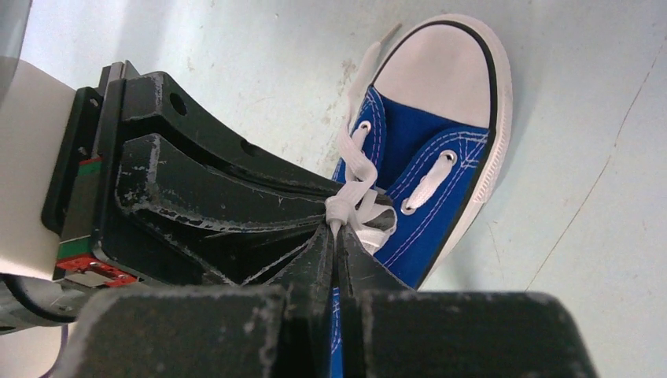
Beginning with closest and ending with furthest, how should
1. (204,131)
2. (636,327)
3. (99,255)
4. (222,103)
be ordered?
(99,255) < (204,131) < (636,327) < (222,103)

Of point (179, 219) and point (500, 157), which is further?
point (500, 157)

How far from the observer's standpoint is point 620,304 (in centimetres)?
17.9

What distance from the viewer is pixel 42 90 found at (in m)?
0.092

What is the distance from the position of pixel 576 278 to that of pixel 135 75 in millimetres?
235

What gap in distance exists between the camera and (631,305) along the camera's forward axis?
0.177 m

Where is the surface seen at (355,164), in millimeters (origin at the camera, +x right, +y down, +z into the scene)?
(10, -13, 174)

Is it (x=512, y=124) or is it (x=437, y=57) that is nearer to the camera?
(x=437, y=57)

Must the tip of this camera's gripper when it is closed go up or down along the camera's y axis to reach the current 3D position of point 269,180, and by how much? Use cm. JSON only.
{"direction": "up", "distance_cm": 2.1}

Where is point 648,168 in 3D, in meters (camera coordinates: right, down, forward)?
(0.159, -0.011, 0.171)

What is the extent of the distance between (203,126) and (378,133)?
3.98 inches

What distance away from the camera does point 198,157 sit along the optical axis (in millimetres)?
112

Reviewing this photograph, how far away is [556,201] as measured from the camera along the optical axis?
0.623ft

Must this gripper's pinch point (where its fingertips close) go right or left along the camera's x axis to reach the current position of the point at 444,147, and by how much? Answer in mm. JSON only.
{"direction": "right", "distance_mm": 58}

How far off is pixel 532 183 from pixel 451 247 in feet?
0.194

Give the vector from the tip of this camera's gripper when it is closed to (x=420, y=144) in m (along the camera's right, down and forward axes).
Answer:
(0.046, -0.042, 0.034)

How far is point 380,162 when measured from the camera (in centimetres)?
18.7

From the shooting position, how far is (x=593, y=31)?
0.178 metres

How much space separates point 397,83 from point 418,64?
0.014 meters

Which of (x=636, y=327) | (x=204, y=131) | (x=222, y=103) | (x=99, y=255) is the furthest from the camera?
(x=222, y=103)

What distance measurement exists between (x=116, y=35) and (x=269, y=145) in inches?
9.79

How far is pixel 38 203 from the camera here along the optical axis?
82 millimetres

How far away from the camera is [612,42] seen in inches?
6.87

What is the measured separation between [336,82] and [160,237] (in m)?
0.186

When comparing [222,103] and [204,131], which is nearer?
[204,131]

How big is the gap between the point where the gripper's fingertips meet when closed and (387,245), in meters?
0.051

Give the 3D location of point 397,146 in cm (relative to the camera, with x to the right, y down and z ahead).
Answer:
(3.4, -2.4, 18.7)
